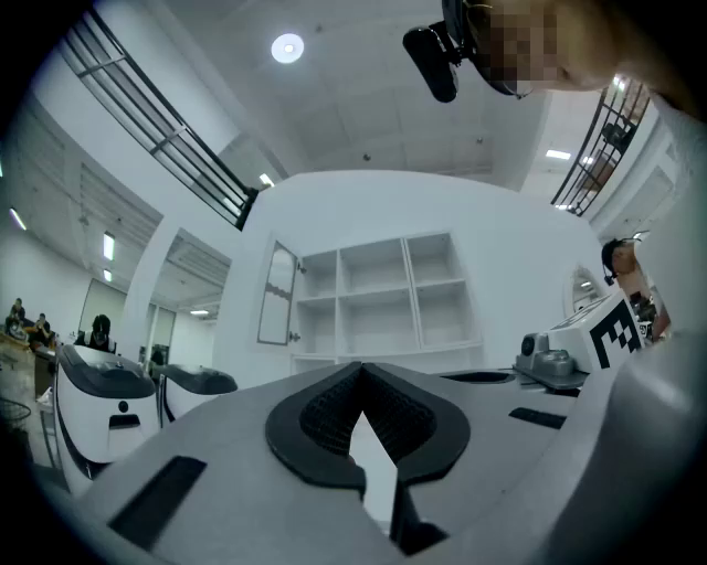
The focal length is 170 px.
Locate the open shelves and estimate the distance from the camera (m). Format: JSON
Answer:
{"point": [386, 296], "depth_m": 0.92}
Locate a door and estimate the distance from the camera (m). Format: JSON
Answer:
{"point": [280, 291], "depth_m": 0.86}
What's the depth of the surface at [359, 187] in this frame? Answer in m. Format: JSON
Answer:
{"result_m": 1.63}
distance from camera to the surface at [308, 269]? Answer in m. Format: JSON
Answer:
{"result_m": 1.17}
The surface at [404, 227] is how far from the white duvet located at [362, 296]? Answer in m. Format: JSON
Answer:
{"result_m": null}
